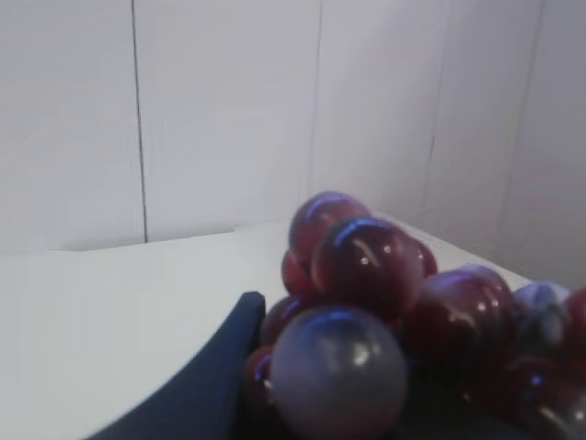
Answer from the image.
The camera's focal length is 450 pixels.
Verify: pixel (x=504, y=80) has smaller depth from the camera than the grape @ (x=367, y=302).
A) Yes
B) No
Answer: B)
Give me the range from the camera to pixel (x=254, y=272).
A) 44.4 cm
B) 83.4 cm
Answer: B)
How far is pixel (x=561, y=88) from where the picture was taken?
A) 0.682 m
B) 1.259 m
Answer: B)
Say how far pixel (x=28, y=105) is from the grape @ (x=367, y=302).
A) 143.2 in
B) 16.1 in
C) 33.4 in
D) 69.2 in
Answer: C)
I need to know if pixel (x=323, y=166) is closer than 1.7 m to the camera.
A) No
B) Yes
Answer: B)
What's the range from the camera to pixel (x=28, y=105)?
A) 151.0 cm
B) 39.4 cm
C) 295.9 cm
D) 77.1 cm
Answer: D)
